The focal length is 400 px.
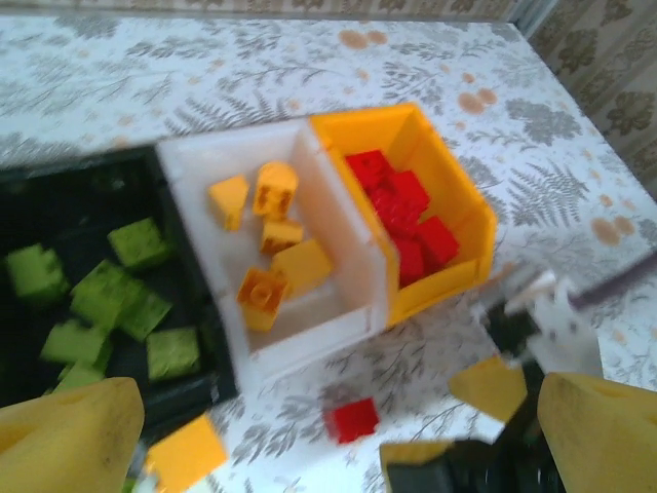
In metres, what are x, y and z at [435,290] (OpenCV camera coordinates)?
(0.088, 0.036, 0.339)

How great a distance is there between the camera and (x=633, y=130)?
62.1cm

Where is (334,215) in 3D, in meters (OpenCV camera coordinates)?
(0.002, -0.025, 0.318)

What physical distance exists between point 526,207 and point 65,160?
462 mm

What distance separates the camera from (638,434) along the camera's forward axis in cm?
6.5

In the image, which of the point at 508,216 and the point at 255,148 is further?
the point at 508,216

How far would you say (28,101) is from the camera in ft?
1.173

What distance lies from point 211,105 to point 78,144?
0.431 ft

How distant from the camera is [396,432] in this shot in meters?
0.314

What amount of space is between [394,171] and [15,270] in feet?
1.096

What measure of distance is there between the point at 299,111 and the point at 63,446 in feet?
1.383

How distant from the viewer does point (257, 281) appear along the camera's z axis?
11.59 inches

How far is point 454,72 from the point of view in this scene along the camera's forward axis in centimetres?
56.9

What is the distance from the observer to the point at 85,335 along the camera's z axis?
253 millimetres

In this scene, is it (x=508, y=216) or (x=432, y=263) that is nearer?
(x=432, y=263)

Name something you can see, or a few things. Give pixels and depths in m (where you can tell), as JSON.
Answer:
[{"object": "black bin", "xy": [62, 205], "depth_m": 0.279}, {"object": "white bin", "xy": [309, 329]}, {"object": "orange bin", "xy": [452, 185], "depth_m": 0.366}]

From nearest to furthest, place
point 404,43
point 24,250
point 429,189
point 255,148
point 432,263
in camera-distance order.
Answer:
point 24,250 → point 255,148 → point 432,263 → point 429,189 → point 404,43

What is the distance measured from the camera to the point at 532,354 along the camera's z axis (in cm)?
17.6
